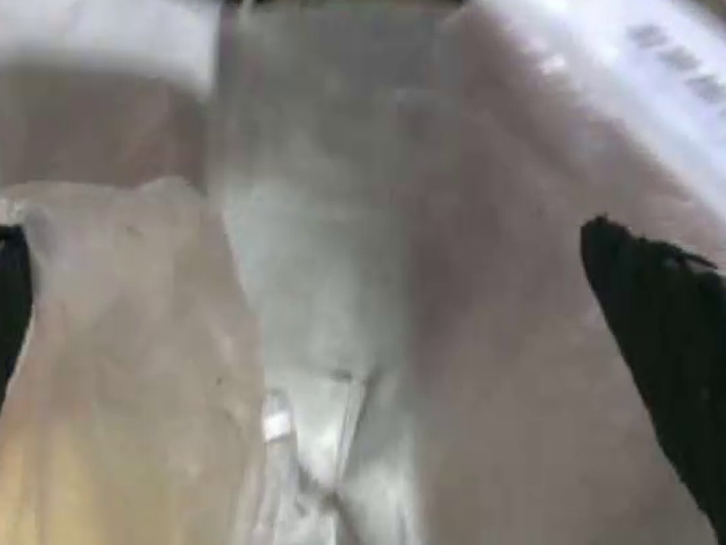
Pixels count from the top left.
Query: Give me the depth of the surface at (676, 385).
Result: 0.109 metres.
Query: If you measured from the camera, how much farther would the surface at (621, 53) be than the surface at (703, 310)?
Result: 0.106 metres.
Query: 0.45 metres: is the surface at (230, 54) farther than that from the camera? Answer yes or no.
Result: No.
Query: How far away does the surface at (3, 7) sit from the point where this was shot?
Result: 0.224 metres.
